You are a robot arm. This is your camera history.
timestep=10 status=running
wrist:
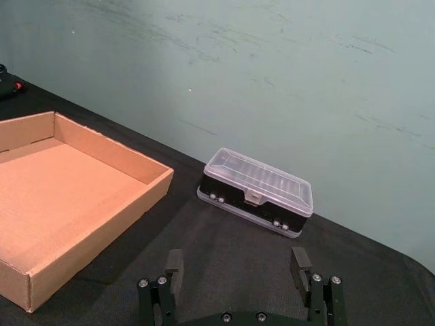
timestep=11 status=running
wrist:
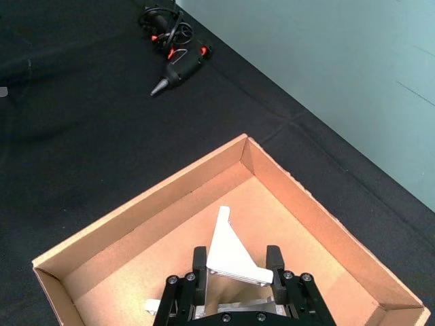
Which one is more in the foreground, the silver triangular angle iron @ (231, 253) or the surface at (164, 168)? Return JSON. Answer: {"result": "silver triangular angle iron @ (231, 253)"}
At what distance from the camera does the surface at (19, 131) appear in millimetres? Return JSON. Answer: {"result_mm": 277}
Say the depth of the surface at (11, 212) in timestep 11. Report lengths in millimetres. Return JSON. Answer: {"result_mm": 231}
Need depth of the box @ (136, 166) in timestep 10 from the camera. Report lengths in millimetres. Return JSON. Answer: {"result_mm": 364}
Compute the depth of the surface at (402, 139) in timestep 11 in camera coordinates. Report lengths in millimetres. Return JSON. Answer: {"result_mm": 550}
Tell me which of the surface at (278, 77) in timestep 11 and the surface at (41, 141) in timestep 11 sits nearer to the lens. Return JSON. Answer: {"result": "surface at (41, 141) in timestep 11"}
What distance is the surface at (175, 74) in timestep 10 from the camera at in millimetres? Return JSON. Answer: {"result_mm": 724}
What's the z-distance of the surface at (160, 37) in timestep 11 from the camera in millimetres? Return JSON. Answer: {"result_mm": 343}
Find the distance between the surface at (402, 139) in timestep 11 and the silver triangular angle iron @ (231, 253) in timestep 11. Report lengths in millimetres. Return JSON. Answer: {"result_mm": 560}
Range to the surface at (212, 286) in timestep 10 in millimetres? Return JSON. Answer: {"result_mm": 260}
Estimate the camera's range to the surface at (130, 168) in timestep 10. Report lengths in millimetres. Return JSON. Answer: {"result_mm": 368}
